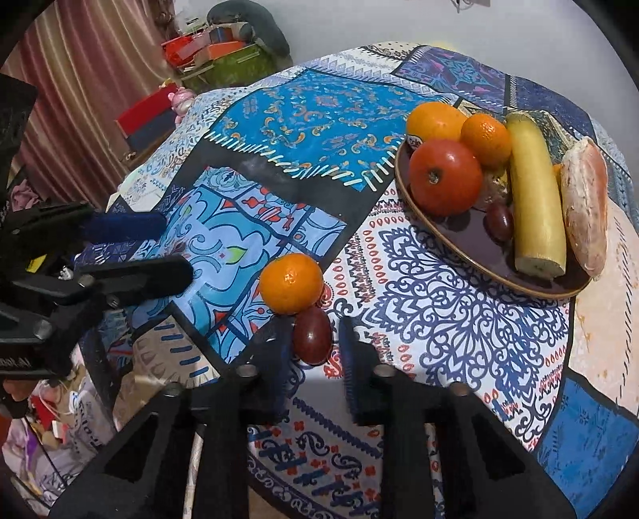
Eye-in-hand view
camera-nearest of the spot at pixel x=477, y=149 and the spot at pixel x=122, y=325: The spot at pixel x=477, y=149
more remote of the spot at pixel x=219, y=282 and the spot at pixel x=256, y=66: The spot at pixel x=256, y=66
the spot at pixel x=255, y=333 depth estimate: 4.9 in
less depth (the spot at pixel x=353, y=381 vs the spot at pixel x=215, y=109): The spot at pixel x=353, y=381
